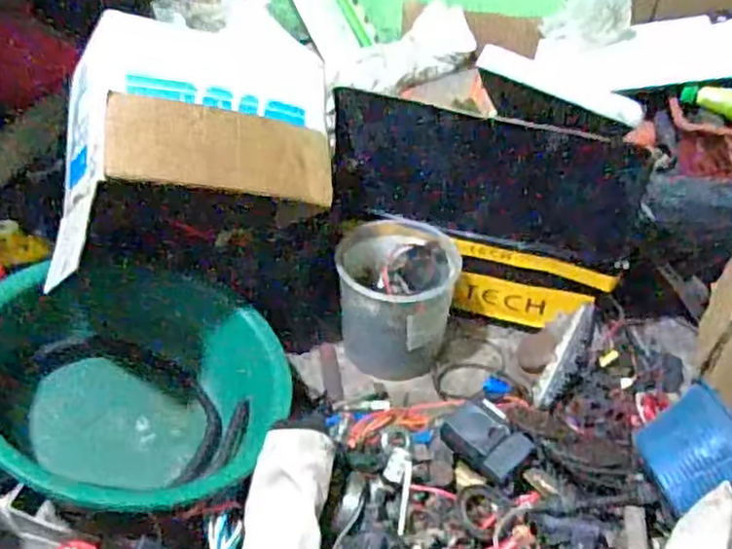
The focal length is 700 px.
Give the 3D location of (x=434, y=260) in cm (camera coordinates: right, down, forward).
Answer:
(9.4, -1.9, 95.9)

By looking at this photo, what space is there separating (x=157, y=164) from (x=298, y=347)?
377 millimetres

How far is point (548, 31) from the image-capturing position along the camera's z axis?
1.106 metres

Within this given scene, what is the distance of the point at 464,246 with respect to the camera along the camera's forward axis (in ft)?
3.311

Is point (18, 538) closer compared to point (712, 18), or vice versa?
point (18, 538)

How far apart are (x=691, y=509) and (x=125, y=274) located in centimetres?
69.6

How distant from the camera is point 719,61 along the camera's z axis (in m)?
0.999

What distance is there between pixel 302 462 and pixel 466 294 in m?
0.429

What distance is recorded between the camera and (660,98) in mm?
1010

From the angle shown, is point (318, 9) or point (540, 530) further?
point (318, 9)

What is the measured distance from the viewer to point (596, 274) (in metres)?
0.968

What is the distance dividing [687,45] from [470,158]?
1.253 ft

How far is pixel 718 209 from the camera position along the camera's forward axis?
1.015m

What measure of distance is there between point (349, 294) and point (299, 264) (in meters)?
0.083

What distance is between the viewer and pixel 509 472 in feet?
2.670

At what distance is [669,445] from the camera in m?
0.737

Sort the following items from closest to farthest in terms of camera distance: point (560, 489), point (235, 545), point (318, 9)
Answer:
point (235, 545) < point (560, 489) < point (318, 9)

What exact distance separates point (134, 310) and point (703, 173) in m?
0.810

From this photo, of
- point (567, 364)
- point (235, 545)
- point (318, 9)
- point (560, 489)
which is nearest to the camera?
point (235, 545)

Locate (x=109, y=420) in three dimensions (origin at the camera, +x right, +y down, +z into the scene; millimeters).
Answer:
(-311, 178, 852)

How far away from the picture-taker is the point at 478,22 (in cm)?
112.3

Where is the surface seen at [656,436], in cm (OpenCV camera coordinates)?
(30.7, 17.1, 74.2)

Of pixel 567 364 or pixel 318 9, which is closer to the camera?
pixel 567 364
